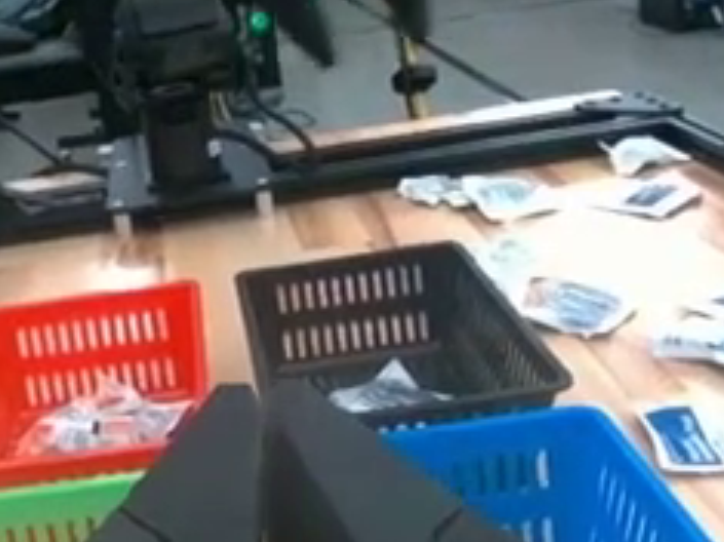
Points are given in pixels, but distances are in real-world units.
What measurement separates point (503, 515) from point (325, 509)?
28.7 cm

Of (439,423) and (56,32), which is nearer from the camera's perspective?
(439,423)

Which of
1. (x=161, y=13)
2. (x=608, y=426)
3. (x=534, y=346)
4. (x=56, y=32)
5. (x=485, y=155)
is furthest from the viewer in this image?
(x=56, y=32)

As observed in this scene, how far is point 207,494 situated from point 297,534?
13mm

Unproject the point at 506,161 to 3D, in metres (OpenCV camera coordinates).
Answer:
(0.105, -0.083, 0.790)

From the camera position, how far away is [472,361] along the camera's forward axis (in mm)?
478

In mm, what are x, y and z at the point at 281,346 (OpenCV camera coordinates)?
(-42, 38, 504)

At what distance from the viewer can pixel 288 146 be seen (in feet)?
2.79

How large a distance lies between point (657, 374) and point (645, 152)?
0.31 meters

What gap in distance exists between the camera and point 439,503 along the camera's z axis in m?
0.08

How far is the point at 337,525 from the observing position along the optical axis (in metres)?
0.07

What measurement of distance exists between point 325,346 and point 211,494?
0.43 m

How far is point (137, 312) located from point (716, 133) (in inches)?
18.51

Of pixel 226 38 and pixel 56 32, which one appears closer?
pixel 226 38

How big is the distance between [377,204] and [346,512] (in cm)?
66.9

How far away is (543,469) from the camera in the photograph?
0.35m

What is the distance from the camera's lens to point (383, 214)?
2.387 feet

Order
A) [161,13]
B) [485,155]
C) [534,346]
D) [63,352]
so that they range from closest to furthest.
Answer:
1. [534,346]
2. [63,352]
3. [161,13]
4. [485,155]

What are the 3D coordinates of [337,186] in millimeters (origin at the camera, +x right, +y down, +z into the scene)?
(-22, -65, 775)

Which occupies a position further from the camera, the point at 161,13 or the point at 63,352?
the point at 161,13

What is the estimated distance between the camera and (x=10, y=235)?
2.411ft

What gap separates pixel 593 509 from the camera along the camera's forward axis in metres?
0.35

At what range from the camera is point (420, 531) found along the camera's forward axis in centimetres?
7.3
